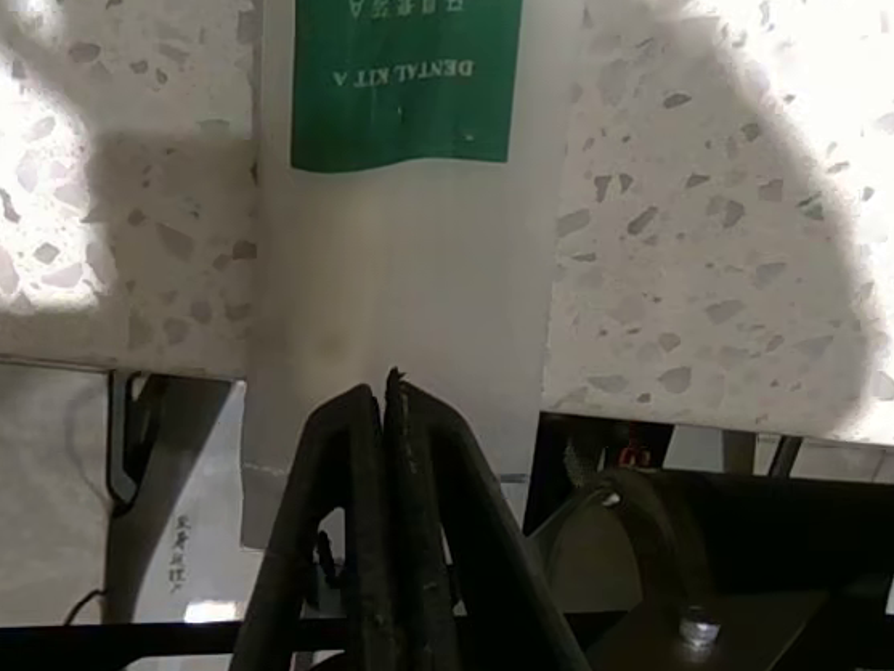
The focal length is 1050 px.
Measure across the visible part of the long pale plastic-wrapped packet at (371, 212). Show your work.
Physical size ≈ 3.8 cm
Endpoints: (262, 208), (554, 219)
Apparent size = √((554 − 262)² + (219 − 208)²) = 292 px
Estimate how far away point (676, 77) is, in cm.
13.3
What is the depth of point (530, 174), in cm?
13.3
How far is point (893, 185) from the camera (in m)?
0.141
